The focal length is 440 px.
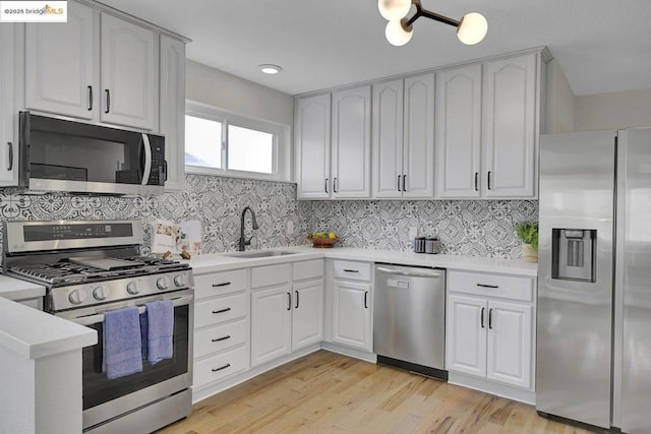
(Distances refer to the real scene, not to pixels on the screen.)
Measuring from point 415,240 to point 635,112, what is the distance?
2.49m

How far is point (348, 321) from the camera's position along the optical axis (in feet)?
12.1

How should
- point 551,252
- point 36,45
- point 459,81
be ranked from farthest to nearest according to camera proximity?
point 459,81
point 551,252
point 36,45

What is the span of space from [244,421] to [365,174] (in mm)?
2216

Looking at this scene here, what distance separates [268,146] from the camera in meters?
4.25

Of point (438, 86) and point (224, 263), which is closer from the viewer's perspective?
point (224, 263)

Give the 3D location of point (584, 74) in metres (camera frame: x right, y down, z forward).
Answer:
(2.13, -1.17, 3.65)

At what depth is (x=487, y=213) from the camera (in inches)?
143

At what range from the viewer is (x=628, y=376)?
250 centimetres

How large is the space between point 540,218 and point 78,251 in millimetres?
2789

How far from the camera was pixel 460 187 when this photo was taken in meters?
3.39

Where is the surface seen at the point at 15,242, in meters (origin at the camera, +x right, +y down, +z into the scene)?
(-1.63, 0.13, 2.34)

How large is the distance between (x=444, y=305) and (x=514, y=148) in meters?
1.22

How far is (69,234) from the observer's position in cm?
257

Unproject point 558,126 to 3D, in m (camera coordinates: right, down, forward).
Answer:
(1.85, -0.72, 3.51)

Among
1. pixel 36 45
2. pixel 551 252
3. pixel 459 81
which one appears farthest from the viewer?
pixel 459 81

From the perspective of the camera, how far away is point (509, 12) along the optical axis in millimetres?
2504

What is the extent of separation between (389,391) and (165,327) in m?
1.58

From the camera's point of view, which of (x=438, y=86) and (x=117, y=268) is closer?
(x=117, y=268)

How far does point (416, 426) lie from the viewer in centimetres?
257

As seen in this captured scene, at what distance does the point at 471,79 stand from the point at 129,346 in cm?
290

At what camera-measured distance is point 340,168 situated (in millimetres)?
4078

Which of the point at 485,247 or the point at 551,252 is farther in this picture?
the point at 485,247
